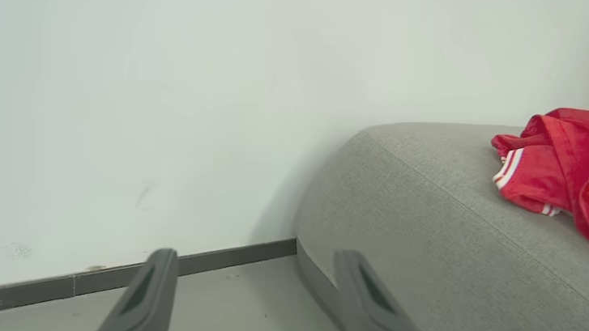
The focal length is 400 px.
Input: how far pixel column 429, row 13 from pixel column 110, row 244
1: 607 mm
2: 1263 mm
Output: 1: 607 mm
Input: Find the distance between pixel column 163, row 160 and the camera.
1: 551 mm
2: 1088 mm
3: 2149 mm
4: 4244 mm
Output: 1: 551 mm
Input: Based on this photo, what's the distance between pixel column 87, row 250 and pixel column 184, row 188?
1: 54 mm
2: 96 mm
3: 172 mm
4: 306 mm
Output: 3: 172 mm
Input: How far is pixel column 342, row 40 from where the picture was taken?
1: 301 mm
2: 599 mm
Output: 2: 599 mm
Input: Estimate, in the real 3D scene, the distance from pixel column 469, row 97 to pixel column 163, row 160.
1: 2379 mm
2: 4634 mm
3: 627 mm
4: 1221 mm
Output: 3: 627 mm
Input: hey which is further back, pixel column 469, row 97 or pixel column 87, row 250
1: pixel column 469, row 97
2: pixel column 87, row 250
Output: 1: pixel column 469, row 97
